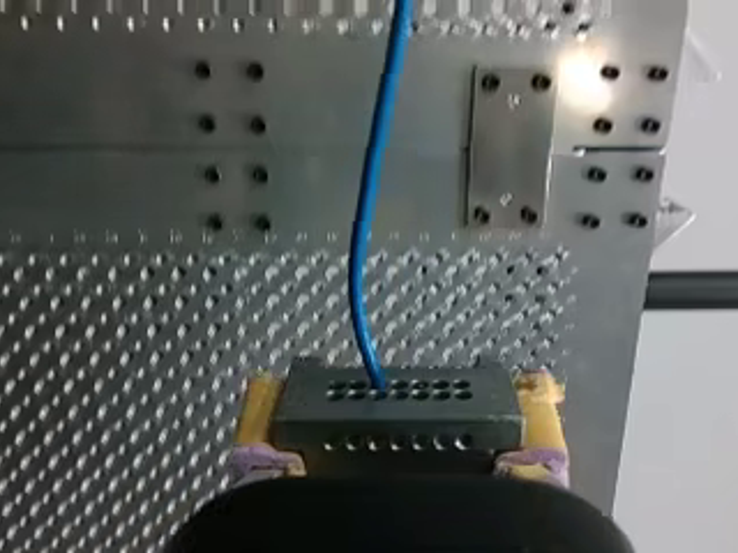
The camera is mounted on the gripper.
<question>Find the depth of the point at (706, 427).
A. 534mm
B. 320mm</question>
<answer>A.</answer>
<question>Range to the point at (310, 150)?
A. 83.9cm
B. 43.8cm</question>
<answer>B.</answer>
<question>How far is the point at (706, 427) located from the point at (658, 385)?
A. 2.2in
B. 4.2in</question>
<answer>A.</answer>
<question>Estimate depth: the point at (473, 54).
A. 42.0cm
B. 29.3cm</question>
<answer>A.</answer>
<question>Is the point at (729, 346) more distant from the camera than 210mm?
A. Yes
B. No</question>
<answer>A.</answer>
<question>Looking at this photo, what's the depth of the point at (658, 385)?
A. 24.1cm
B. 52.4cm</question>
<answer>B.</answer>
